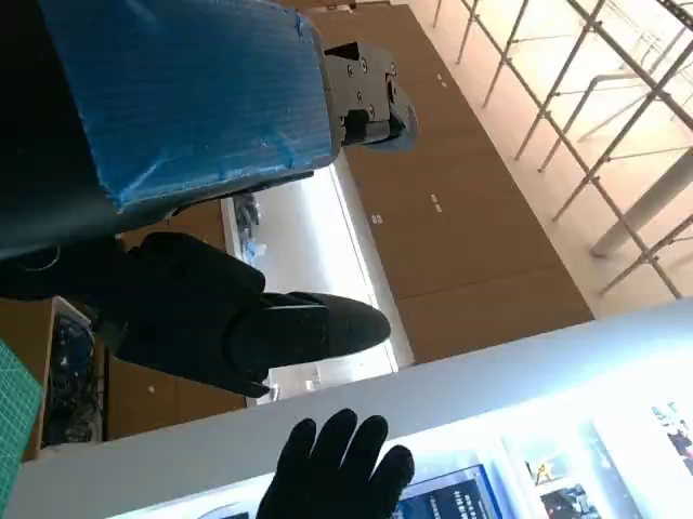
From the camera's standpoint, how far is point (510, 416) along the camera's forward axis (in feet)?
3.122

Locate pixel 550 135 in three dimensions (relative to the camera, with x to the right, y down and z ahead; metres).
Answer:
(1.361, -0.839, 2.793)

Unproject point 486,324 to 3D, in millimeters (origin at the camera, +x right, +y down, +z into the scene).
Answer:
(596, 265, 1786)

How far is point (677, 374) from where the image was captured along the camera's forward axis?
103.8cm

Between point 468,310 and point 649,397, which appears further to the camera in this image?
point 468,310

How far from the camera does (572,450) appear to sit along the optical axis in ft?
3.112

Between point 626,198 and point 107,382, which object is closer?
point 107,382

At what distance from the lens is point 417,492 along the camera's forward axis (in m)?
0.918

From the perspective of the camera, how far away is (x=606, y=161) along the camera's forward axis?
2559 mm

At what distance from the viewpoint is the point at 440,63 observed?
8.791ft

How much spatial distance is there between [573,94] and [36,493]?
3229 millimetres

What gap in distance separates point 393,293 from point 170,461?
120.3cm

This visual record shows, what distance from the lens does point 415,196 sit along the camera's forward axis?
214.8cm

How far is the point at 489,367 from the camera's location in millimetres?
1003

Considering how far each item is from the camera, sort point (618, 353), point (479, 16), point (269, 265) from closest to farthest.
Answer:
point (618, 353), point (269, 265), point (479, 16)

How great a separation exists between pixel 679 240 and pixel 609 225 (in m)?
0.342

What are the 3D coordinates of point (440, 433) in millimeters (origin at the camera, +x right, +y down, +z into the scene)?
(207, 373, 921)

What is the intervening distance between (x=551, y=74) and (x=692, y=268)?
1.550 metres

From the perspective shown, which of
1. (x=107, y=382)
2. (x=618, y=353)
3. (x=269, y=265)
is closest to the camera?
(x=618, y=353)

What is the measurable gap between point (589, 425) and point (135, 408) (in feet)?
4.860

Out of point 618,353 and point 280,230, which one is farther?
point 280,230

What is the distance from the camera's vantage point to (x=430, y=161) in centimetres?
226.3

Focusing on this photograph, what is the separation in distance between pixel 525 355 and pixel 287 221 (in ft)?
5.627
